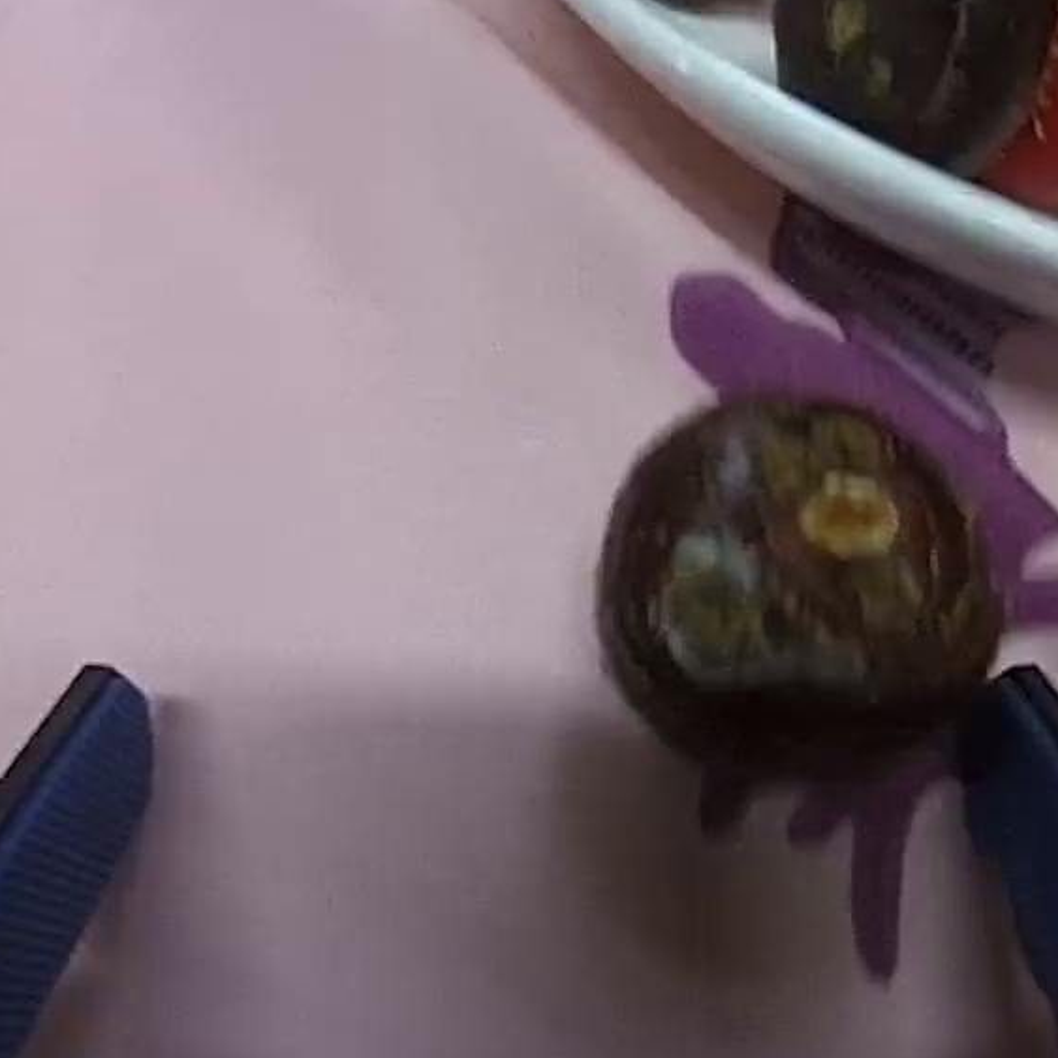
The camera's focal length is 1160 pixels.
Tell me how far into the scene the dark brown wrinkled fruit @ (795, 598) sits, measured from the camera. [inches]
Depth: 4.1 in.
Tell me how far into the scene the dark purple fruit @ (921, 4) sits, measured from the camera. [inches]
Depth: 4.9 in.
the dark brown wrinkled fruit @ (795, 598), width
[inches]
It measures about 1.5 in.
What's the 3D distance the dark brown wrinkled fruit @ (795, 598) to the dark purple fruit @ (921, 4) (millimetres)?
Around 69 mm.
